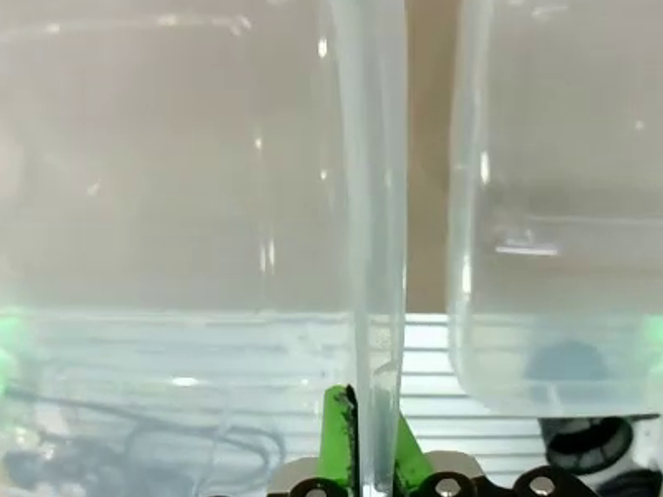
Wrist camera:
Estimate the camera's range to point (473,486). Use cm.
10.4

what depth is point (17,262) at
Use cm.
33.6

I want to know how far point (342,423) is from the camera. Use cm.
13.2

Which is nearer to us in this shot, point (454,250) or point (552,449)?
point (454,250)

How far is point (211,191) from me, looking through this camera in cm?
29.7

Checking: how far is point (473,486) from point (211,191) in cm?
22.4

